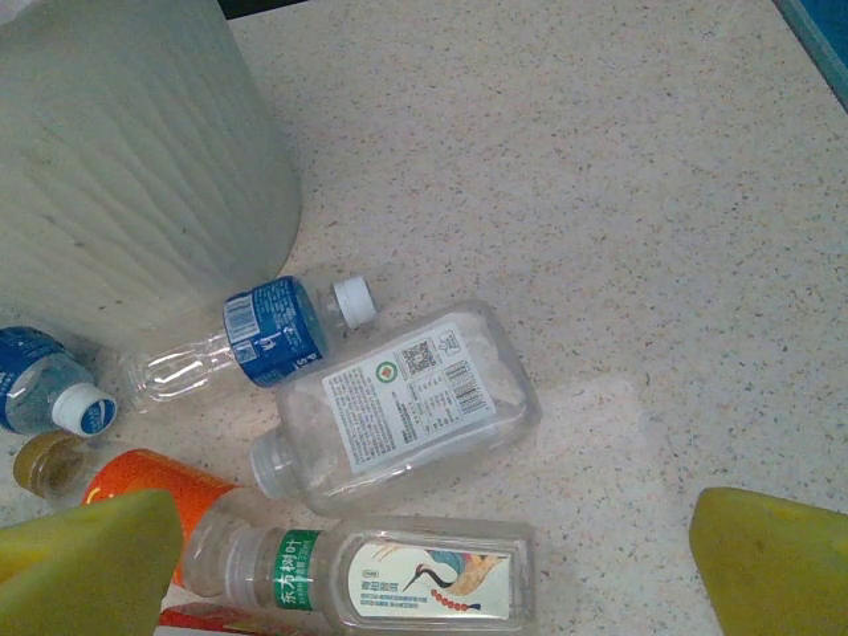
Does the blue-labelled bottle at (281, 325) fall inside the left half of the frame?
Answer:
Yes
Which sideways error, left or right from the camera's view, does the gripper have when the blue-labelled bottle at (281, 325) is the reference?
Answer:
Right
